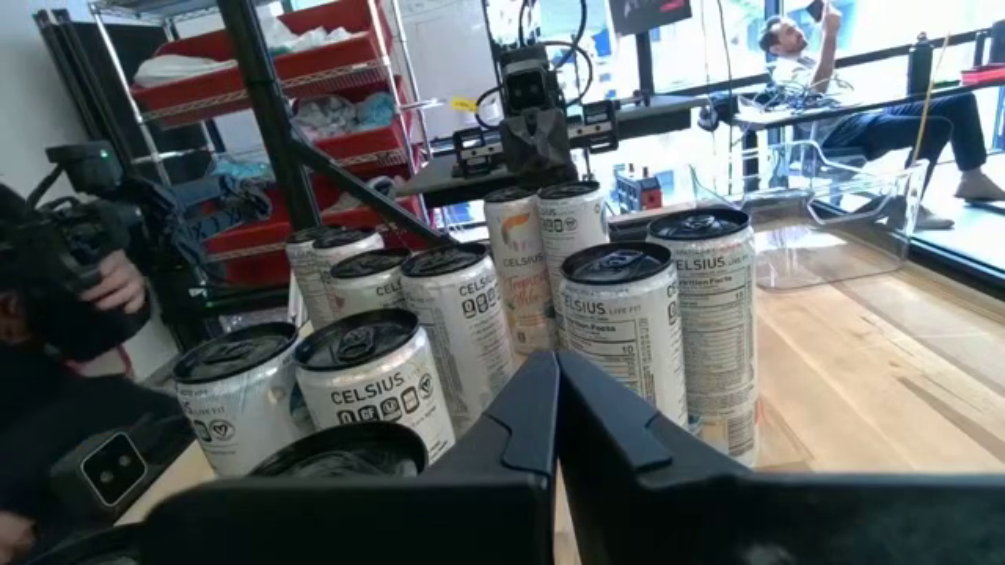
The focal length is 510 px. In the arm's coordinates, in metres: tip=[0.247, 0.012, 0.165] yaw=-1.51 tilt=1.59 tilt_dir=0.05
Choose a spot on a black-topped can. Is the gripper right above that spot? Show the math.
Black-topped can: at (619, 275)
Going straight down, the gripper lands: below the image
Offset right in the image: about 0.035 m
Offset up in the image: about 0.127 m
Image right, in the arm's axes = (cos(yaw), sin(yaw)) = (cos(-1.51), sin(-1.51)) = (0.061, -0.998)
Image up, in the arm's axes = (-sin(yaw), cos(yaw)) = (0.998, 0.061)
Move = offset right * image right + offset up * image up = 0.035 * (0.061, -0.998) + 0.127 * (0.998, 0.061) = (0.129, -0.027) m
Goal = tip + move = (0.247, 0.012) + (0.129, -0.027) = (0.376, -0.015) m
Distance to move = sqrt(0.129^2 + (-0.027)^2) = 0.132 m
Lined up (within 0.02 m)? 0.132 >= 0.02, so no
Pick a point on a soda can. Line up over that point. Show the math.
Soda can: at (511, 203)
Going straight down, the gripper lands: below the image
Offset right in the image: about -0.014 m
Offset up in the image: about 0.266 m
Image right, in the arm's axes = (cos(yaw), sin(yaw)) = (cos(-1.51), sin(-1.51)) = (0.061, -0.998)
Image up, in the arm's axes = (-sin(yaw), cos(yaw)) = (0.998, 0.061)
Move = offset right * image right + offset up * image up = -0.014 * (0.061, -0.998) + 0.266 * (0.998, 0.061) = (0.265, 0.030) m
Goal = tip + move = (0.247, 0.012) + (0.265, 0.030) = (0.512, 0.042) m
Distance to move = sqrt(0.265^2 + 0.030^2) = 0.267 m
Lined up before the move (within 0.02 m)? 0.267 >= 0.02, so no
